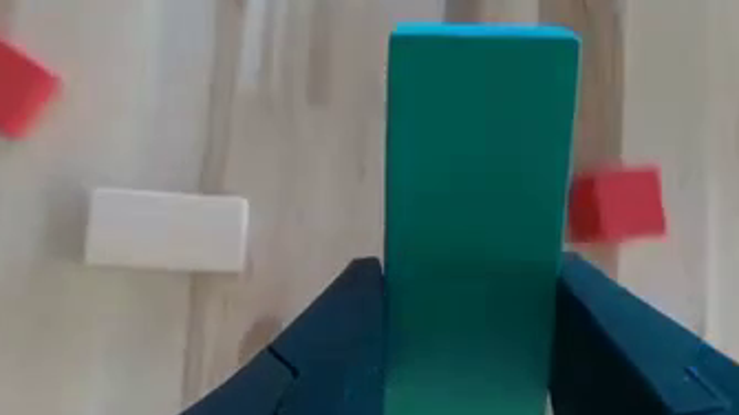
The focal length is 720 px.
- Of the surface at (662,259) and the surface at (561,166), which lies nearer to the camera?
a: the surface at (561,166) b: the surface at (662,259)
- a: the surface at (561,166)
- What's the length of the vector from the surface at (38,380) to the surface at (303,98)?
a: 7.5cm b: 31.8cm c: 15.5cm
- c: 15.5cm
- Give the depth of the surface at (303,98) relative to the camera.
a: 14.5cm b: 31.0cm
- b: 31.0cm
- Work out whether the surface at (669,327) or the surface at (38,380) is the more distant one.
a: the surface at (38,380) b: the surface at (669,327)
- a: the surface at (38,380)
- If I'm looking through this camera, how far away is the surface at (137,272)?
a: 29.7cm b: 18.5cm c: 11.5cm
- a: 29.7cm
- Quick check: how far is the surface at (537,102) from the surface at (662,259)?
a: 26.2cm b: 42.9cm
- a: 26.2cm
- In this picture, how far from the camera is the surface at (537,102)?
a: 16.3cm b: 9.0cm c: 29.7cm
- b: 9.0cm
